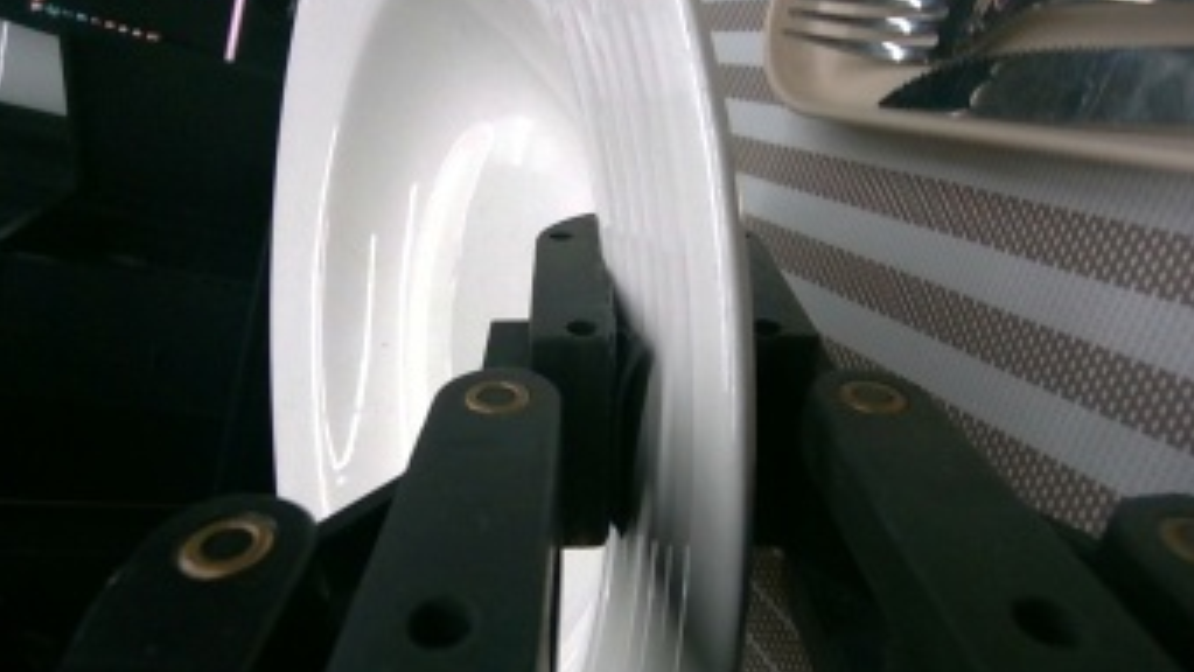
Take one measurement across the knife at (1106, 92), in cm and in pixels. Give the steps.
Real size ≈ 1.4 cm
Edge pixels: (1106, 50), (1106, 124)
Size in pixels = 124 - 50 = 74 px
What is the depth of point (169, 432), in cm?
131.6
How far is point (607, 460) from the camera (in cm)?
8.4
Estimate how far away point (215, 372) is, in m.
1.46
